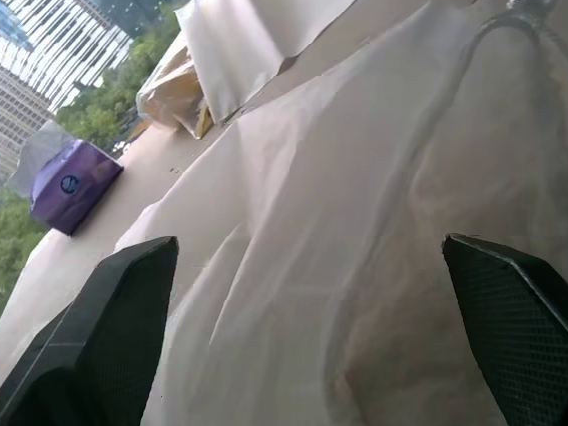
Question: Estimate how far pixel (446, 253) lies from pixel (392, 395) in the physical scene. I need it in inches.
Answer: 1.8 in.

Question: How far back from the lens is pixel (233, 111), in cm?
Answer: 34.6 cm.

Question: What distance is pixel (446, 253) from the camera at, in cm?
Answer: 10.1 cm.

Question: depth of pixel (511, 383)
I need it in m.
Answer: 0.072 m.

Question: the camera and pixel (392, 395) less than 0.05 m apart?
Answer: Nope.

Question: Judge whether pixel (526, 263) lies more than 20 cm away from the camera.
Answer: Nope.

